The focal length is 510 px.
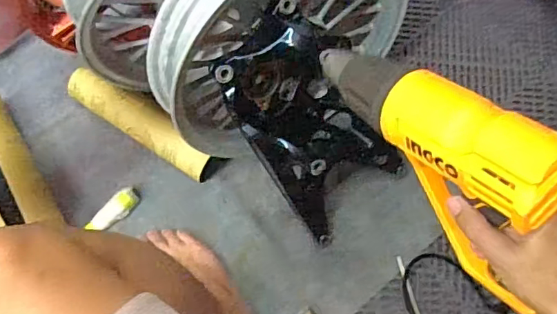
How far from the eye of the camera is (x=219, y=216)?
2.708ft

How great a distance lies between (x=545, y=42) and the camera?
84.3cm

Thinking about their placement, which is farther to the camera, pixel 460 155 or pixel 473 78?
pixel 473 78

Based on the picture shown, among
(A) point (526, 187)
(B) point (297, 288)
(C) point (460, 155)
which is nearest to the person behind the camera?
(A) point (526, 187)

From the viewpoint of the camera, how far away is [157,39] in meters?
0.605

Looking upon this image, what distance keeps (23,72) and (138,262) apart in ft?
1.937

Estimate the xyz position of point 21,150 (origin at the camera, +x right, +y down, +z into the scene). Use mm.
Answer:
(-416, -13, 853)

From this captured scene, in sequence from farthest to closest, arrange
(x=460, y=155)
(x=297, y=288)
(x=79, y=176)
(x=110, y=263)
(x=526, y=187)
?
(x=79, y=176)
(x=297, y=288)
(x=110, y=263)
(x=460, y=155)
(x=526, y=187)

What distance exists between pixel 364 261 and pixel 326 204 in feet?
0.352

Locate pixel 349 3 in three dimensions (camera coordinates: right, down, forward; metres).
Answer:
(0.102, -0.217, 0.698)

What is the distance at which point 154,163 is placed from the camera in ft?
2.772

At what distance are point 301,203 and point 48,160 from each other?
1.446ft

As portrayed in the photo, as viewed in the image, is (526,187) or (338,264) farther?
(338,264)

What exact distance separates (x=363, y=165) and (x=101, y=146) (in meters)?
0.439

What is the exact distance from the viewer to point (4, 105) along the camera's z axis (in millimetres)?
883

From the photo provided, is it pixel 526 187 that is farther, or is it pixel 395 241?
pixel 395 241

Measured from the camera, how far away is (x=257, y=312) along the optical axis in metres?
0.782

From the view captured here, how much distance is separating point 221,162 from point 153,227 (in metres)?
0.149

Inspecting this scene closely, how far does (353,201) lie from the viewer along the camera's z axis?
801 mm

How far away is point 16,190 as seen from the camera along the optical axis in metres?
0.784

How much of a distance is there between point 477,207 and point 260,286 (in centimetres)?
46.1

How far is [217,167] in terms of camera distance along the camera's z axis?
0.830 meters

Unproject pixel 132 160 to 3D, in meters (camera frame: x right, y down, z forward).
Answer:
(-0.239, 0.004, 0.854)
